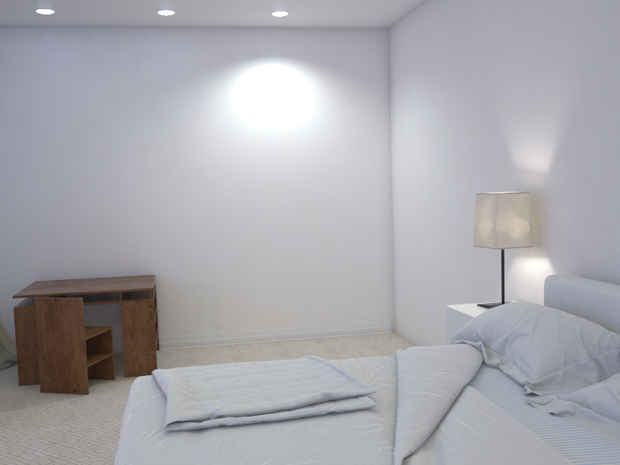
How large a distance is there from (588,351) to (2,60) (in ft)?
14.6

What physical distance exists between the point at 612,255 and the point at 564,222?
369 mm

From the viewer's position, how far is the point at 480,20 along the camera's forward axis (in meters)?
3.94

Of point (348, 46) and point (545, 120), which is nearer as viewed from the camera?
point (545, 120)

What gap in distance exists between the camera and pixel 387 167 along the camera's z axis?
5.59 m

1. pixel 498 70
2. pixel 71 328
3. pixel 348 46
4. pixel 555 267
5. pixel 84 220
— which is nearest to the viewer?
pixel 555 267

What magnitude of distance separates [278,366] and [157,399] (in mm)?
514

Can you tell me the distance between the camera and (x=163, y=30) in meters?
5.17

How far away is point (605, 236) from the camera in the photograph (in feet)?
9.49

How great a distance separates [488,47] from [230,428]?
2.76 m

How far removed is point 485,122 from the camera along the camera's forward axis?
3.92 metres

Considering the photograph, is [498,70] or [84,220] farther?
[84,220]

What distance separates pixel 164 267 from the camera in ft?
17.3

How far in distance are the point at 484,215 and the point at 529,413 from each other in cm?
141

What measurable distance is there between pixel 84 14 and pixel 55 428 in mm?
2840

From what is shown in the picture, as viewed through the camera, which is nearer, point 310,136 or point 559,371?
point 559,371

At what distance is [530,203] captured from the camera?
3.47m

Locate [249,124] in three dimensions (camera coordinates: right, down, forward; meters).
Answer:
(-0.48, -0.85, 5.34)

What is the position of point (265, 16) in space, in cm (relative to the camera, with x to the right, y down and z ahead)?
(-33, -159, 498)

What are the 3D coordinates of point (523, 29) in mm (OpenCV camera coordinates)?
(1082, -1029, 3474)

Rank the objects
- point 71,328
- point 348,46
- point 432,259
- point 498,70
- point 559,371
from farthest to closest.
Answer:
point 348,46, point 432,259, point 71,328, point 498,70, point 559,371

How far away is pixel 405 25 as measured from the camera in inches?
202

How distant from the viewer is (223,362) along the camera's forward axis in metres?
4.83
